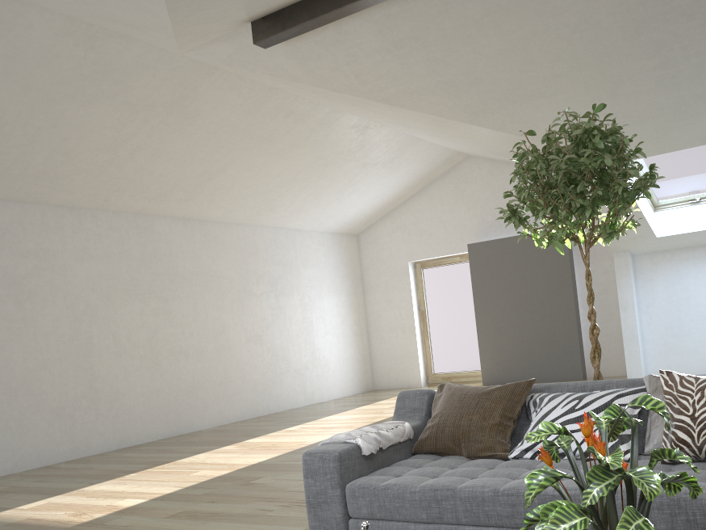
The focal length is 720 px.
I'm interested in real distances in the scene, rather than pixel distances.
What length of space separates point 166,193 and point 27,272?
1.87m

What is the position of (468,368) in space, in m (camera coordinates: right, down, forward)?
(1.93, 1.72, 11.80)

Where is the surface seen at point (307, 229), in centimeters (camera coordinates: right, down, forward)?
(-73, -56, 1167)

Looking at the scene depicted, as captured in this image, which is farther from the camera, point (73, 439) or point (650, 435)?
point (73, 439)

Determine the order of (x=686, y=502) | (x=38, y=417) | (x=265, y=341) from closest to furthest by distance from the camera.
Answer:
(x=686, y=502), (x=38, y=417), (x=265, y=341)

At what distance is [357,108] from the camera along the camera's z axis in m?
8.07

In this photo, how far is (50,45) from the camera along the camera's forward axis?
6.00 meters

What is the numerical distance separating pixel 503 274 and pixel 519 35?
216 inches

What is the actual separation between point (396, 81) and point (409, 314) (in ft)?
20.1

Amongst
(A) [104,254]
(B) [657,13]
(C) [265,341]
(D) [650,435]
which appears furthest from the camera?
(C) [265,341]

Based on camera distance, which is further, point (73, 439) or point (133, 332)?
point (133, 332)

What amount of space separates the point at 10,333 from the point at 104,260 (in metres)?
1.42

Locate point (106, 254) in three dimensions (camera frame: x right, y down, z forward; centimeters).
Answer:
(-286, -12, 853)

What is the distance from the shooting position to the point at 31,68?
6142 mm

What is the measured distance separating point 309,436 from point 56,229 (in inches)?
141

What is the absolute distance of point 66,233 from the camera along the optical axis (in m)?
8.15

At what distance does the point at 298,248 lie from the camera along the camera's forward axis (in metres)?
11.4

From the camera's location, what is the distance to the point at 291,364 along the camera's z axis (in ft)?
35.8

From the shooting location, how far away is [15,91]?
6.31 m

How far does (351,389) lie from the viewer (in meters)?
12.0

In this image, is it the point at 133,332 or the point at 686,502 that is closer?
the point at 686,502

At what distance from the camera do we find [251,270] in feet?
34.4

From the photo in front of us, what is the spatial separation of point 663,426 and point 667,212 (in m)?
6.70
